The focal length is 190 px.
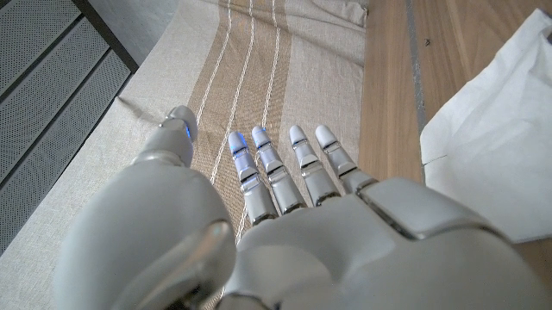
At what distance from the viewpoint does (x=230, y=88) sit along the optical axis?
2.207ft

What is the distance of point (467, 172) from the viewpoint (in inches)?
6.82

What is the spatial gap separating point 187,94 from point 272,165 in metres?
0.652

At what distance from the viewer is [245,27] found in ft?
2.635

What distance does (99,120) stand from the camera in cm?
130.4

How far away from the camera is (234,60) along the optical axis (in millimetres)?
727

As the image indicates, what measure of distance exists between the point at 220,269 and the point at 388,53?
0.562 meters

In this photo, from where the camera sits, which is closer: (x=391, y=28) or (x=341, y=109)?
(x=391, y=28)

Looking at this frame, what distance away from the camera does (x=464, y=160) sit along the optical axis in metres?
0.178

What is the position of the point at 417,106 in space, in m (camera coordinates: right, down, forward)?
(0.224, -0.076, 0.296)

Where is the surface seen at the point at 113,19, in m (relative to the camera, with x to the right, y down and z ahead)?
(-1.001, -0.816, 1.213)

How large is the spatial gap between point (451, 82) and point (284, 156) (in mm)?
382

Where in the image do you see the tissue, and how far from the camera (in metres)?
[492,146], 0.153 metres

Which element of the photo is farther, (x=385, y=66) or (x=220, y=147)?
(x=220, y=147)

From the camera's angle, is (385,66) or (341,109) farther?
(341,109)

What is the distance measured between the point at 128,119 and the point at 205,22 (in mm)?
514

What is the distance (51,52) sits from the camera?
1059 millimetres

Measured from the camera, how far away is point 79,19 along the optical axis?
115.3 cm
